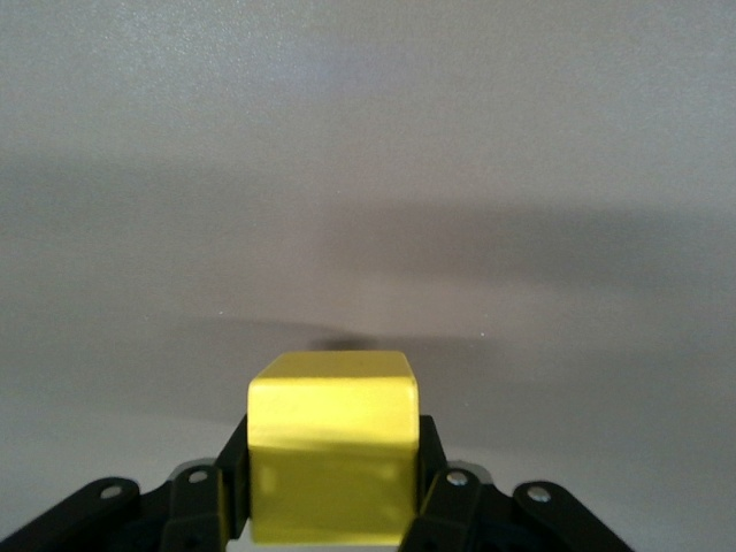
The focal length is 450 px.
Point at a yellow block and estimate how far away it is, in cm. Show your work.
Position in the image: (334, 414)
Edge pixels: (248, 447), (418, 447)
Apparent size = 418 - 248 = 170 px
Real size ~ 4.8 cm
Distance from the camera = focal length * real size / apparent size = 450 * 4.8 / 170 = 12.7 cm
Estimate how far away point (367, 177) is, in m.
0.172
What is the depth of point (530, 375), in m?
0.195
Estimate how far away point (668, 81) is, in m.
0.156
